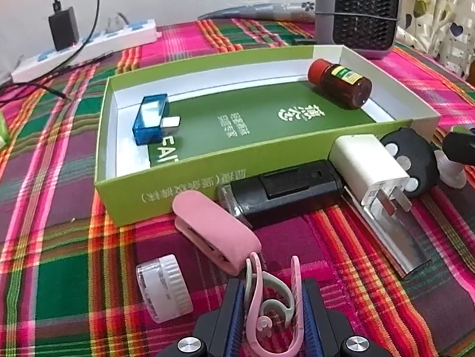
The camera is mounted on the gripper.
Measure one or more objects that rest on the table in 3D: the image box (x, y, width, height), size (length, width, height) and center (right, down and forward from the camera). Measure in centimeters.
white plastic cap: [136, 255, 57, 68]; [2.2, 1.9, 2.6]; [-3.1, 5.0, 12.0] cm

